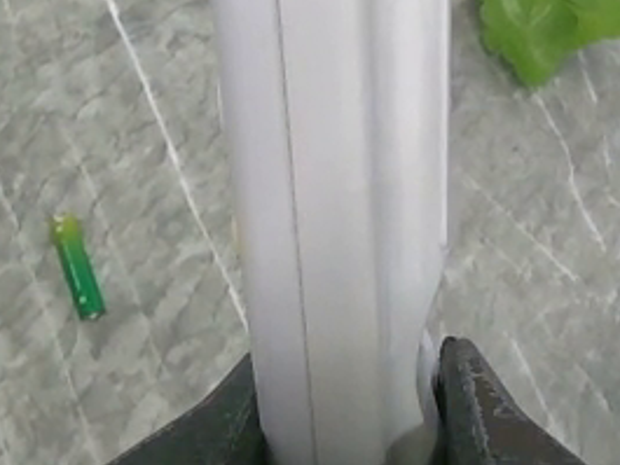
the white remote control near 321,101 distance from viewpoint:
0.081 metres
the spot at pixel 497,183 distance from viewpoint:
0.486 metres
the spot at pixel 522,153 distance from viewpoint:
0.504 metres
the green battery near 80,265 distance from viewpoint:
0.370 metres
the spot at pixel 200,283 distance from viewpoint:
0.394 metres
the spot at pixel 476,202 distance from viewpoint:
0.475 metres
